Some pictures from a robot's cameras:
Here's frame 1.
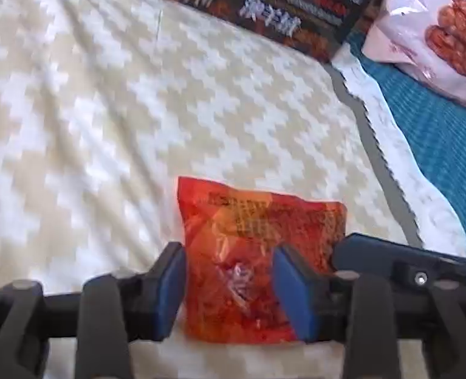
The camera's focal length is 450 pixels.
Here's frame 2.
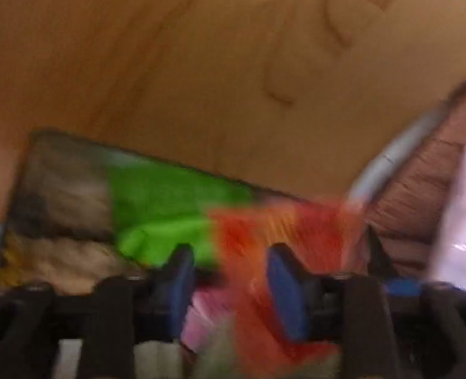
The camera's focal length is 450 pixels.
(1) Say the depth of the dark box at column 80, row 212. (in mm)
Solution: about 168mm
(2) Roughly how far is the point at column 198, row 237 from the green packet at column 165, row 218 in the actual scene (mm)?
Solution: about 16mm
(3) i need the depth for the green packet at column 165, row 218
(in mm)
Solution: about 190mm
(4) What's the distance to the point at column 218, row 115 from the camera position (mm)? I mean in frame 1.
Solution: about 241mm
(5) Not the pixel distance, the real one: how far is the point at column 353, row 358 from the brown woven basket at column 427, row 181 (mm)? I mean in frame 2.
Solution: about 281mm
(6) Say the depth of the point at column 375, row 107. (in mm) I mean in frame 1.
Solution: about 351mm
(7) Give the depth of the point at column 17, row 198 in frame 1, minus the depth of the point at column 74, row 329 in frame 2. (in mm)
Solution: 56mm
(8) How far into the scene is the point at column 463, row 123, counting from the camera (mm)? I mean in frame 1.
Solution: about 438mm
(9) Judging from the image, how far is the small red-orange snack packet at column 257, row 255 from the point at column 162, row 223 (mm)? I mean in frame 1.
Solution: about 39mm
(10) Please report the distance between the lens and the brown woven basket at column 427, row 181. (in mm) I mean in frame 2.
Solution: about 320mm
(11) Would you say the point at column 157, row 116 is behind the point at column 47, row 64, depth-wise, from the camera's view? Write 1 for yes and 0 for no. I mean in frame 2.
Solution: 1
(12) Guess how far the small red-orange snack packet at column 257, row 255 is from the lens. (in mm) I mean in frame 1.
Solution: about 166mm
